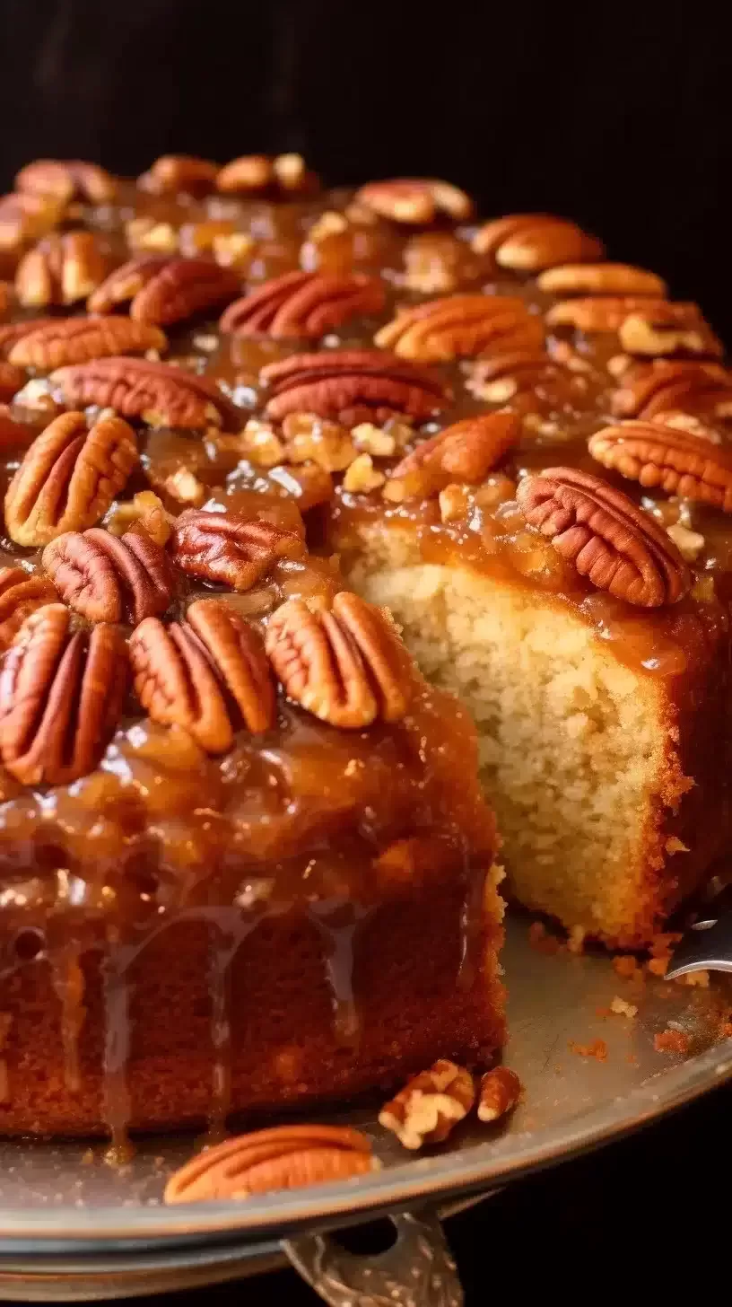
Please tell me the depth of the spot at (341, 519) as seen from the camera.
about 0.413 meters

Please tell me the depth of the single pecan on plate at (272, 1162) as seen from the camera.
about 0.332 meters

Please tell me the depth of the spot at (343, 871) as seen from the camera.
about 0.341 meters

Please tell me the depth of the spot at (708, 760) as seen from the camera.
about 0.397 meters

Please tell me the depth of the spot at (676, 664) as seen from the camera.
about 0.376 meters

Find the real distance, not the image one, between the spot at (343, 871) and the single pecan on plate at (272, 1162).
about 0.047 meters

